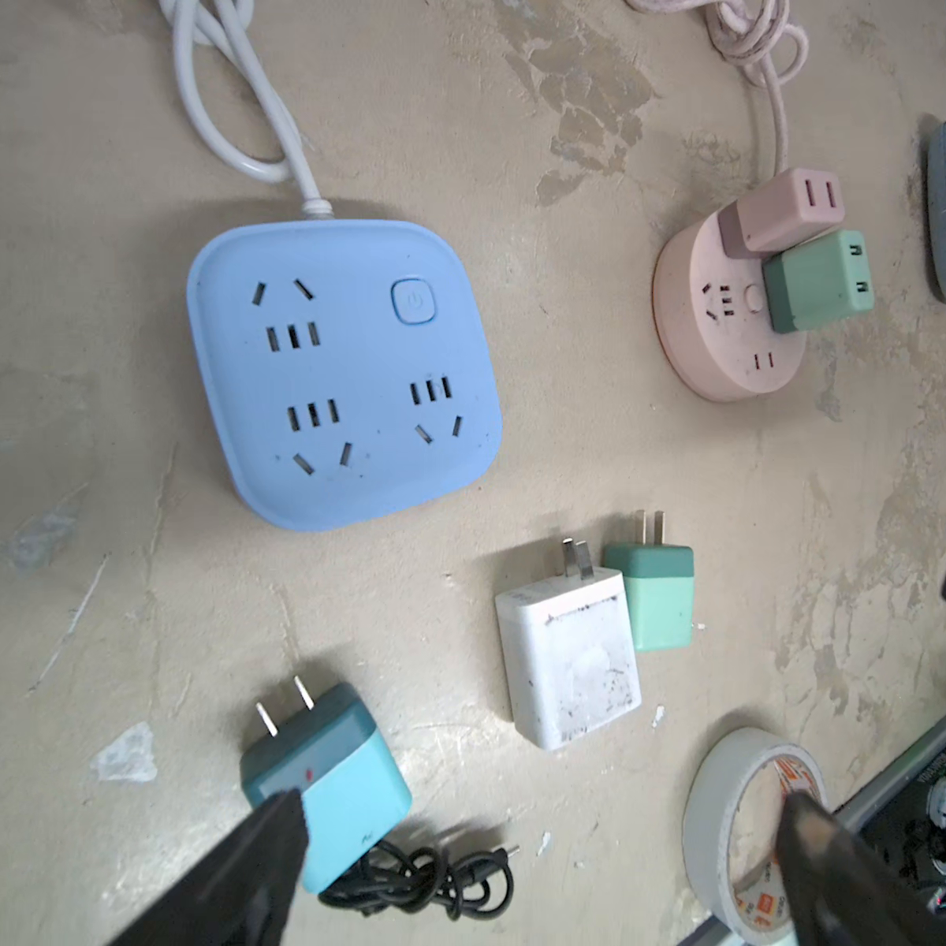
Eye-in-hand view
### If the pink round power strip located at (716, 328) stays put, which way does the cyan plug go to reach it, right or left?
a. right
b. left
a

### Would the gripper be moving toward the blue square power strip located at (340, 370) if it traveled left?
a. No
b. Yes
b

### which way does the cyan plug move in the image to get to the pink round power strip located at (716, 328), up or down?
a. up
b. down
a

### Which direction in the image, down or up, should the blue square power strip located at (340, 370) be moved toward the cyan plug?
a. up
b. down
b

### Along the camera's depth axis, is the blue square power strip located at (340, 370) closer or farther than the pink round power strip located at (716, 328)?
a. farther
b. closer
b

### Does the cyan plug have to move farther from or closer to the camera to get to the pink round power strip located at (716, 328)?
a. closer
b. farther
b

